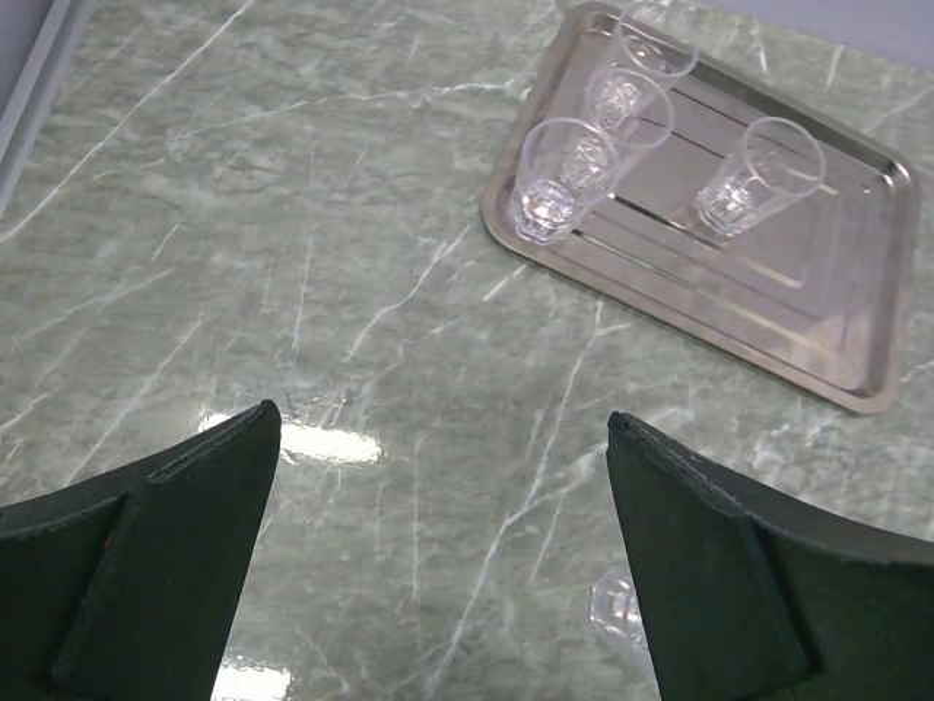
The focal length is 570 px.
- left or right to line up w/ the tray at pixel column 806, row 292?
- Hmm, right.
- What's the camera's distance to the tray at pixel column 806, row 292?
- About 45.3 cm.
